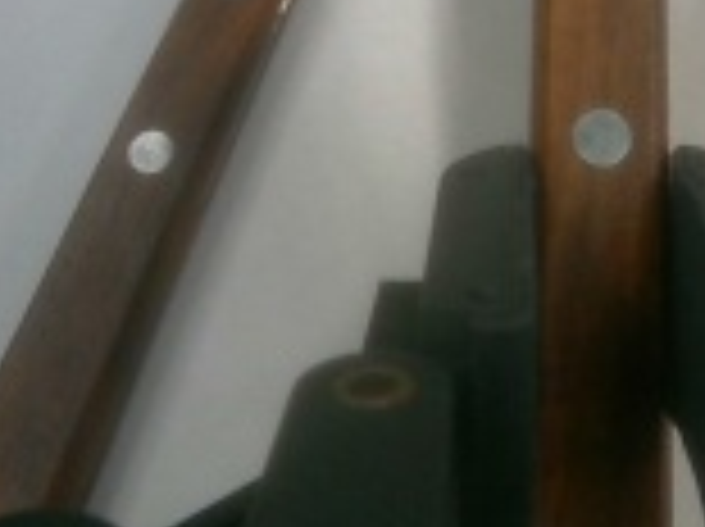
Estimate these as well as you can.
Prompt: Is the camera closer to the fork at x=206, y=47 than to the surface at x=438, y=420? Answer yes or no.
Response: no

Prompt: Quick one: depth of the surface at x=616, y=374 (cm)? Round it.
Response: 9 cm

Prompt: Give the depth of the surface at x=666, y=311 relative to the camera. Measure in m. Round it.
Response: 0.09 m

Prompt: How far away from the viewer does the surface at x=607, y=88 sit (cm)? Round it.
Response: 9 cm

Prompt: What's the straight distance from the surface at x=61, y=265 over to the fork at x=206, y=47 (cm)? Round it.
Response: 3 cm

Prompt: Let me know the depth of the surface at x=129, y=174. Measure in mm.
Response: 135 mm

